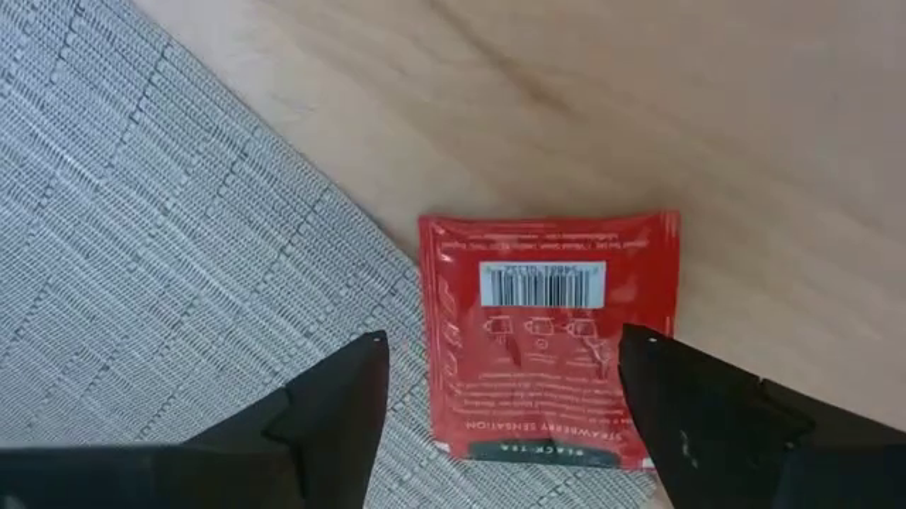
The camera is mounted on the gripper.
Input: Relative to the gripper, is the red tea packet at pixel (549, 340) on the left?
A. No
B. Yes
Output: A
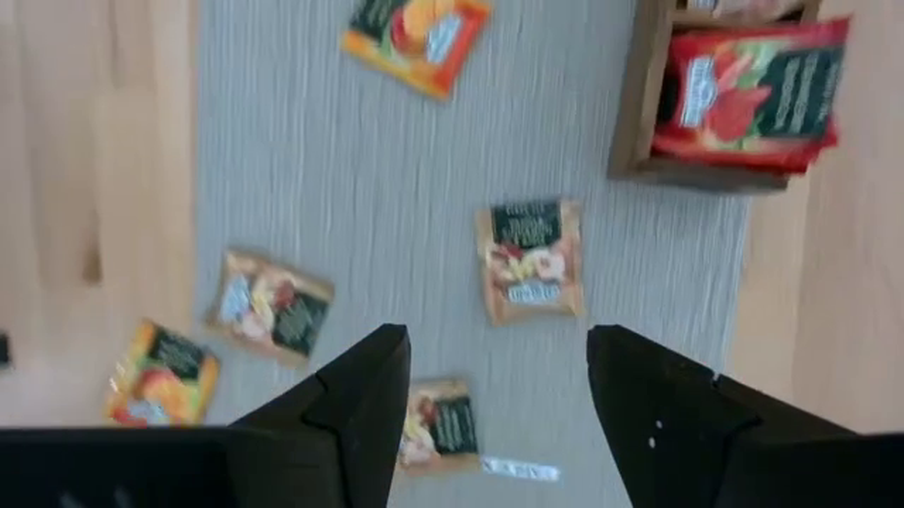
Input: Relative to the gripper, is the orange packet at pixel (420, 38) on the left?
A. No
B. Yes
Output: B
